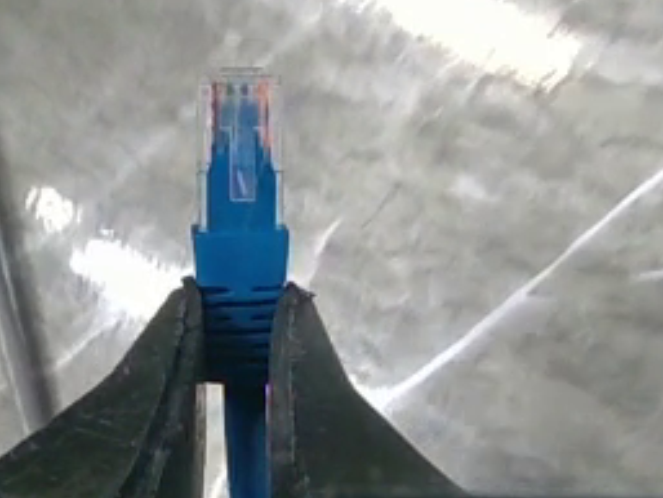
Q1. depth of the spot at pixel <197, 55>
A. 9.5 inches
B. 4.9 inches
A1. A.

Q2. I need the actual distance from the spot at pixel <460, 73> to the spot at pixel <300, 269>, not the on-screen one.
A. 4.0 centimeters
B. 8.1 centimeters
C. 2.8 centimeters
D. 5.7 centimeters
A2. D.

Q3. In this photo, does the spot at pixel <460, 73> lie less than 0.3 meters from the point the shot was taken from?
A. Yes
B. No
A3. A.

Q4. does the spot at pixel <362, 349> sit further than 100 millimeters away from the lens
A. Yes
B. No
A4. A.

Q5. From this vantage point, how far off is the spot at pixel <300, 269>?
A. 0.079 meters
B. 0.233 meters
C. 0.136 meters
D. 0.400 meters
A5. B.

